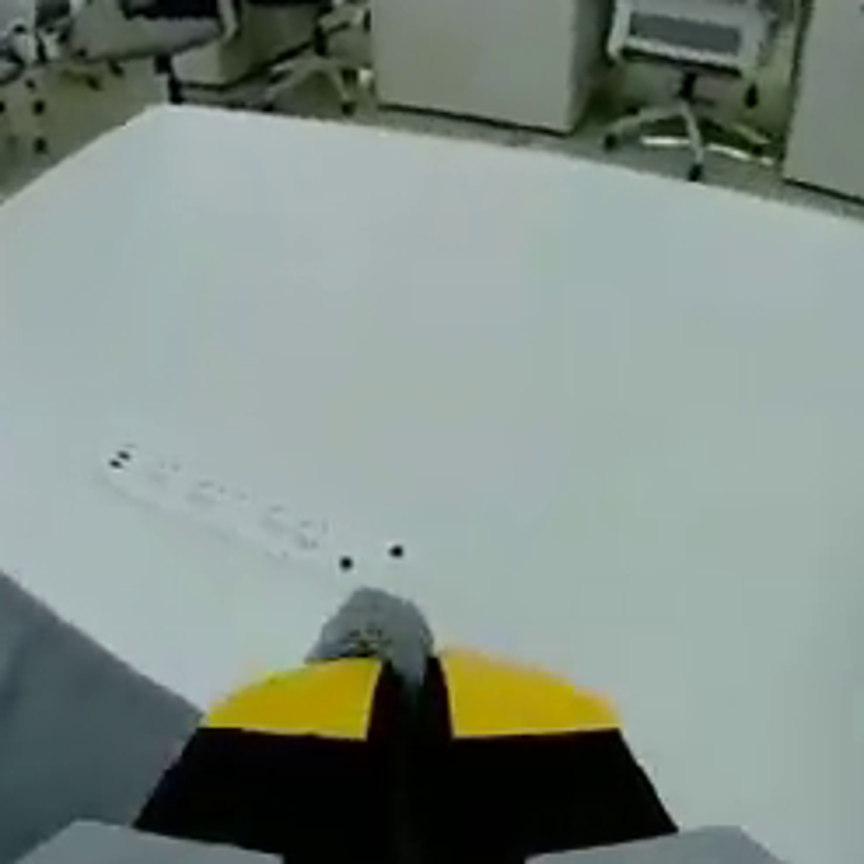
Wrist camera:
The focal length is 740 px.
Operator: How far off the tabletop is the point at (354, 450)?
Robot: 0.0 cm
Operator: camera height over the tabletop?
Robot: 40.8 cm
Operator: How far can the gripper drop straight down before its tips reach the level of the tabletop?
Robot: 28.3 cm
